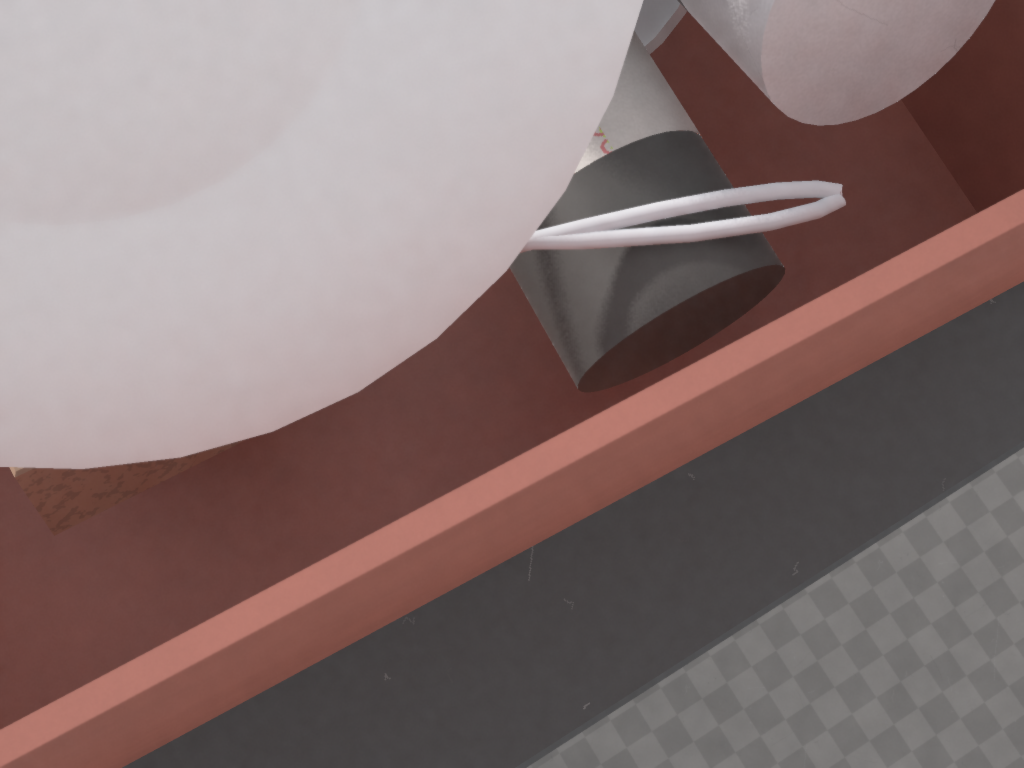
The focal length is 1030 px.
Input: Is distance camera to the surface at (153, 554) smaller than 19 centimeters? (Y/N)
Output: N.
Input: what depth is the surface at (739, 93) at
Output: 35.1 centimeters.
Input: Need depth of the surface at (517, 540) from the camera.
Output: 25.8 centimeters.
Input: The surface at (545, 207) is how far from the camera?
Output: 21.3 centimeters.
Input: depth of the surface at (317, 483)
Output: 32.2 centimeters.
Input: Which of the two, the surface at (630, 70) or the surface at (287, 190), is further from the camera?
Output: The surface at (630, 70).
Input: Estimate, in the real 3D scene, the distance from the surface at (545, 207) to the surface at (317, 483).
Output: 14.5 centimeters.
